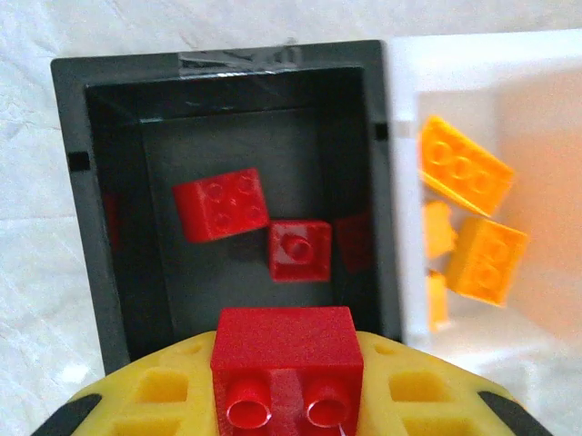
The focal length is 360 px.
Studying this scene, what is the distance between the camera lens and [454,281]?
218 mm

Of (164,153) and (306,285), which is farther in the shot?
(306,285)

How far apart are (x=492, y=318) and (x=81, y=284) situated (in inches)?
10.10

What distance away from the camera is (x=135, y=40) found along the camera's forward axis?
0.192 meters

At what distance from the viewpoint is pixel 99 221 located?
126mm

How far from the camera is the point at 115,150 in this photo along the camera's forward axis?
147 mm

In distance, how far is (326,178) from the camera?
0.669ft

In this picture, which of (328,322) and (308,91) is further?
(308,91)

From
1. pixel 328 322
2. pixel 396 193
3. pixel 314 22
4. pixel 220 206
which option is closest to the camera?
pixel 328 322

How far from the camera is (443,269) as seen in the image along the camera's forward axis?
0.745 ft

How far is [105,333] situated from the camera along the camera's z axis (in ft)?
0.432

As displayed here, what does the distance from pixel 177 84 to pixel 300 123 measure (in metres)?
0.091

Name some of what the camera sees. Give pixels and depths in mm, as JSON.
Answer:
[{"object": "white bin", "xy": [546, 127], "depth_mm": 195}, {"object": "black bin", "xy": [100, 227], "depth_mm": 127}, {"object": "red lego", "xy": [285, 350], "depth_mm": 70}]

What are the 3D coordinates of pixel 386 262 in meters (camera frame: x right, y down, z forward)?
(0.041, 0.018, 0.146)

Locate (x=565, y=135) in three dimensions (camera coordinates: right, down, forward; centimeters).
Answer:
(14.7, -4.4, 18.5)

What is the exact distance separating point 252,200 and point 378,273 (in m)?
0.077

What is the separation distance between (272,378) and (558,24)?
290 mm

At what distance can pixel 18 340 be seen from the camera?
0.660ft
